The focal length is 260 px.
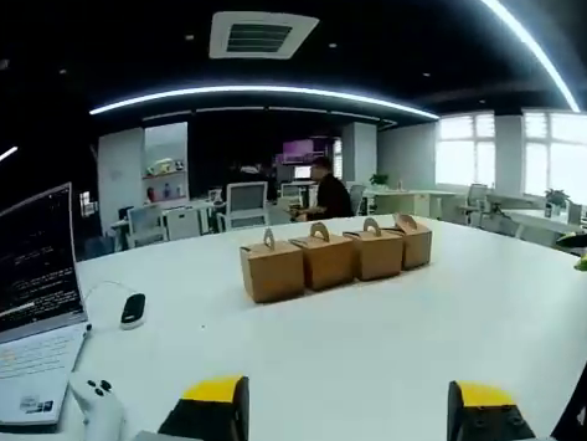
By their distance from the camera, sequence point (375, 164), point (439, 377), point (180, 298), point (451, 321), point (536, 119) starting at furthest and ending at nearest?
point (375, 164) > point (536, 119) > point (180, 298) > point (451, 321) > point (439, 377)

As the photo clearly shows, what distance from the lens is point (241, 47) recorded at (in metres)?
2.30

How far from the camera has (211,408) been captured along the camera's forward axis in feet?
0.24

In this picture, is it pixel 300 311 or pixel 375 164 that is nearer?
pixel 300 311

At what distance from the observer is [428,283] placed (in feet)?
1.49

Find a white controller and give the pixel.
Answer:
(99, 415)

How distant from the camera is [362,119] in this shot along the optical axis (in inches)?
240.90

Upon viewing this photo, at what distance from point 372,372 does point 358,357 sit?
0.03 meters

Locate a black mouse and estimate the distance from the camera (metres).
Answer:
(133, 308), 0.407 metres

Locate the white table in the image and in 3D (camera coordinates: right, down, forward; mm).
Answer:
(348, 353), at (62, 158, 279)

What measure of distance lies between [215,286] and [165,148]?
3.88 meters

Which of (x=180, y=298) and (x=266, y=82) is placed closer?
(x=180, y=298)

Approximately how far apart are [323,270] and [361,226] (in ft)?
2.11

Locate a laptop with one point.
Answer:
[27,303]

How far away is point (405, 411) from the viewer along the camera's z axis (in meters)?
0.17

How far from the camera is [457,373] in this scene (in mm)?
207

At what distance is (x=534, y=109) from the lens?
2919 millimetres

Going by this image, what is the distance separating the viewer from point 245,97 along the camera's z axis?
4.56 m

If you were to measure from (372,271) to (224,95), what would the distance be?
4.69 meters

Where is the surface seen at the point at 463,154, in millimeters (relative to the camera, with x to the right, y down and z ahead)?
(3408, -1519, 4504)

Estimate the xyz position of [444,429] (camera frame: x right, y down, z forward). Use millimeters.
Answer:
(122, 175, 141)
